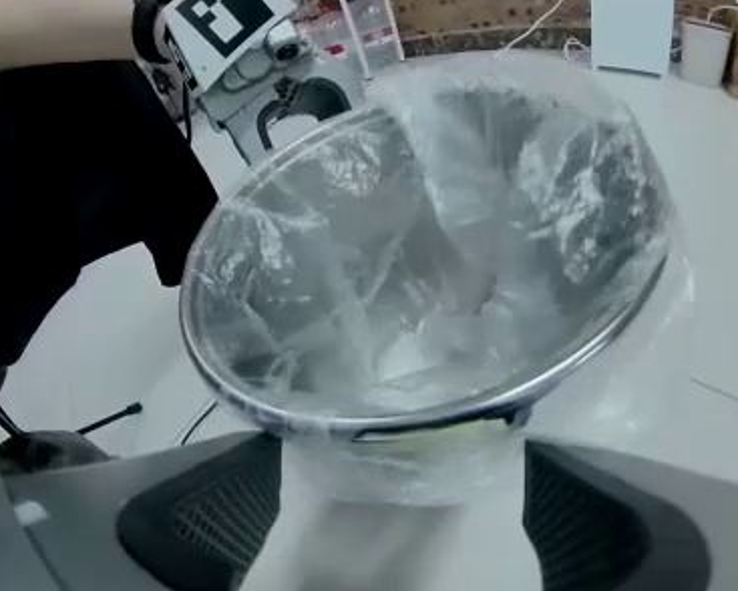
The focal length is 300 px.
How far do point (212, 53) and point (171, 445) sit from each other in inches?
22.94

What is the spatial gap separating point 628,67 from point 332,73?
1.283 metres

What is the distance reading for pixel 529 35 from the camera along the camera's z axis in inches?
45.34

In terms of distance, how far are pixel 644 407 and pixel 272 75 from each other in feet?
1.643

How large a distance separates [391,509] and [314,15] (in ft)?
8.034

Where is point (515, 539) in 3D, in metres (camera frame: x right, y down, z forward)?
(0.143, 0.251, 0.237)

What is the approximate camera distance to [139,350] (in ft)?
2.211

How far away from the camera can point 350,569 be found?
27.4 cm

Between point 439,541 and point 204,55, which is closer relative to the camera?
point 204,55

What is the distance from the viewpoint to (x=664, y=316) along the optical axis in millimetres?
295

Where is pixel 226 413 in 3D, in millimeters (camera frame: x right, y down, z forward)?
(-241, 195, 472)

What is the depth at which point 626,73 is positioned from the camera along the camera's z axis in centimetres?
74.1

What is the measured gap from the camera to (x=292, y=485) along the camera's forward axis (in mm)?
360

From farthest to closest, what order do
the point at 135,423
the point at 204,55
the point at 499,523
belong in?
the point at 135,423 > the point at 499,523 > the point at 204,55

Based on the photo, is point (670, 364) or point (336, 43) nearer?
point (670, 364)

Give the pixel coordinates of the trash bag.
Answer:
[421,220]

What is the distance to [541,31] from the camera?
109.6 cm

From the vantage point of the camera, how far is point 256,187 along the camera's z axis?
21.4cm
